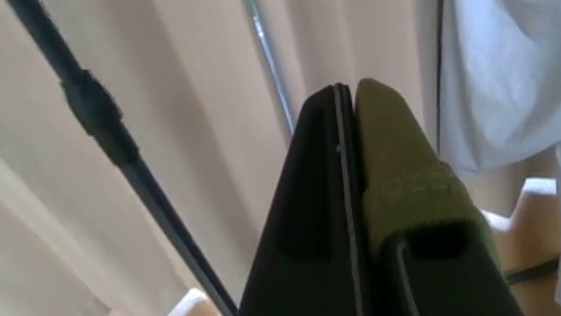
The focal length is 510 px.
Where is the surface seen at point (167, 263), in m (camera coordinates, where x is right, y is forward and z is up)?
(-0.236, 1.103, -0.220)

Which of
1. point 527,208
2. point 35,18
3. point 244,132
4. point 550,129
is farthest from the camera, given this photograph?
point 527,208

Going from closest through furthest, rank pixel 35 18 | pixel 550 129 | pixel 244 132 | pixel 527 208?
pixel 35 18
pixel 550 129
pixel 244 132
pixel 527 208

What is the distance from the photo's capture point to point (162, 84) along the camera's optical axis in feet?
2.502

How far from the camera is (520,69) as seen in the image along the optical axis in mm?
618

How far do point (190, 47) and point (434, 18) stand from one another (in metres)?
0.353

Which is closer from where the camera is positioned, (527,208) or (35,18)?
(35,18)

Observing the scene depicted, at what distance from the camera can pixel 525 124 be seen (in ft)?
2.164

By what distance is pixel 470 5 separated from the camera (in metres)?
0.611

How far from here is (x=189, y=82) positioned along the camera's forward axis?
0.789 meters

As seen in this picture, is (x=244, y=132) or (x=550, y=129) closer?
(x=550, y=129)

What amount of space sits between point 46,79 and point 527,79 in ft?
2.065

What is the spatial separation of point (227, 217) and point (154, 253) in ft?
0.567

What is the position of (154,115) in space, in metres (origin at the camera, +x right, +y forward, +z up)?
(-0.189, 0.783, 0.065)

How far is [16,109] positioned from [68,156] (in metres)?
0.117

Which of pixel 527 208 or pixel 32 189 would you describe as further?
pixel 527 208

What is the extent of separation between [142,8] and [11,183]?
1.137ft

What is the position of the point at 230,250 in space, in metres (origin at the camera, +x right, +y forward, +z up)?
(-0.103, 1.086, -0.192)

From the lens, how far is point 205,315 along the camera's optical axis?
3.951 ft

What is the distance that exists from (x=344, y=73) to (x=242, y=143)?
20.8cm

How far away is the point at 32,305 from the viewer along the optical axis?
1.052m

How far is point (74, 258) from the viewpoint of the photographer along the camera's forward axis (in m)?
0.995

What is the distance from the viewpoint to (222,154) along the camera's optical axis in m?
0.916
